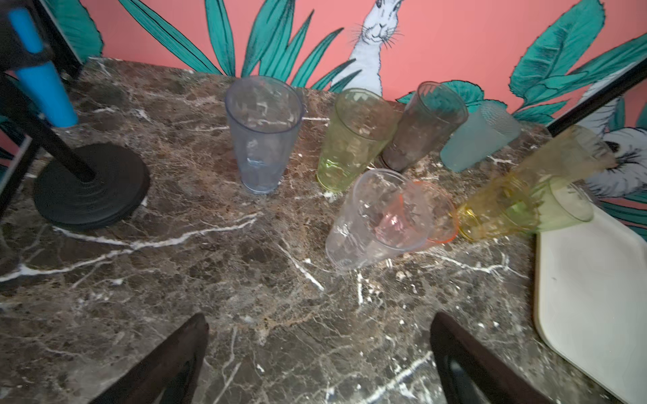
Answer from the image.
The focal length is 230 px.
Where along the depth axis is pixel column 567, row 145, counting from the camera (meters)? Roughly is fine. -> 0.39
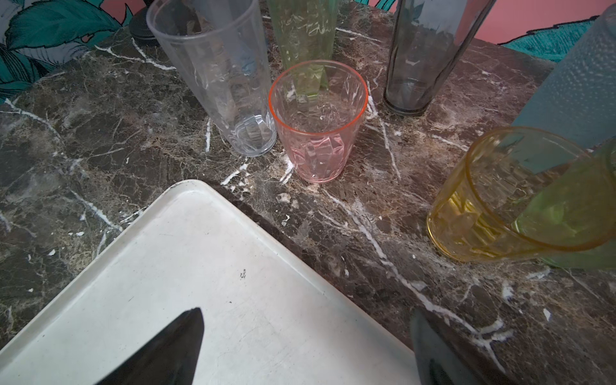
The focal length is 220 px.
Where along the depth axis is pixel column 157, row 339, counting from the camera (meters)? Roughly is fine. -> 0.08
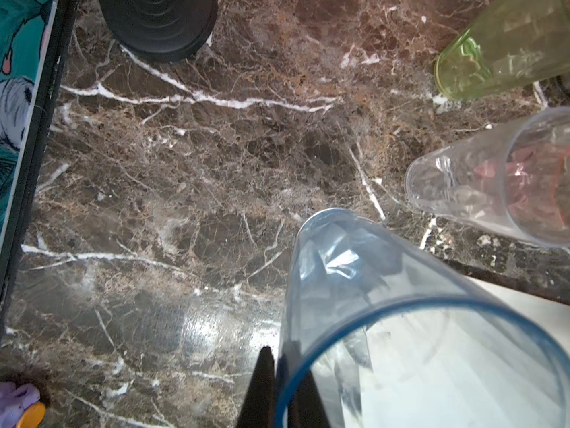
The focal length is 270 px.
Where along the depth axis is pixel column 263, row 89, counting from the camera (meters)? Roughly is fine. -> 0.29
